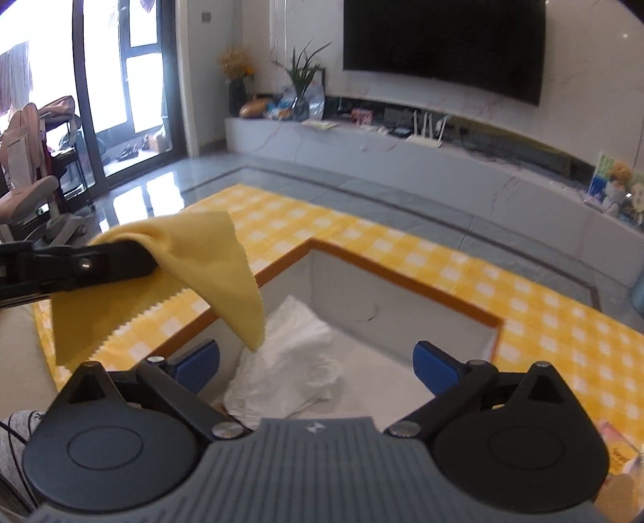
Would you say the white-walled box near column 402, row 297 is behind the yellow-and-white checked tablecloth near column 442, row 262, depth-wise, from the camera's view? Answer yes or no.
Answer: no
